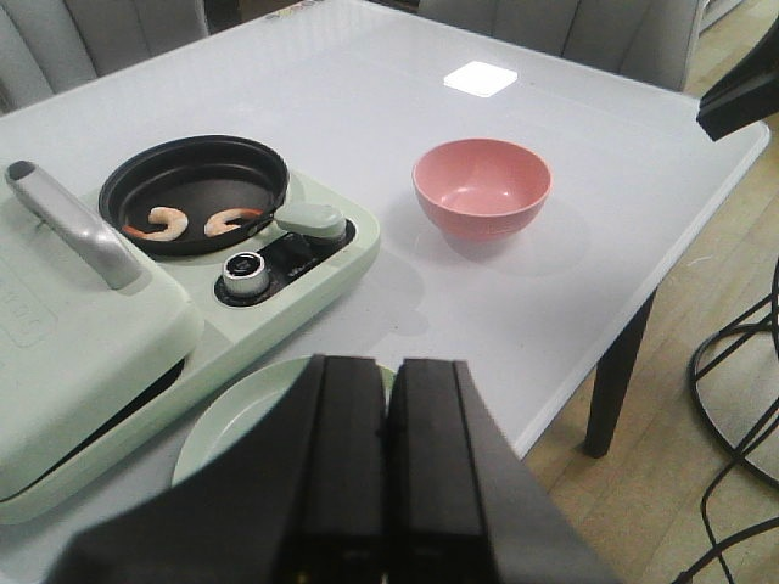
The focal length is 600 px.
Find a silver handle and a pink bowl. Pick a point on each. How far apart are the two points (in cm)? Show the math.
Silver handle: at (77, 224), depth ≈ 38.5 cm
Pink bowl: at (482, 187), depth ≈ 63.3 cm
Offset across the image ≈ 30.3 cm
Depth offset = 63.3 − 38.5 = 24.8 cm
Distance = √(offset across the image² + depth offset²) = √(30.3² + 24.8²) = 39.2 cm
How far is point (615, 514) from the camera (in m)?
1.188
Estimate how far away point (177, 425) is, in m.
0.449
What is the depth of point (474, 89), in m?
0.837
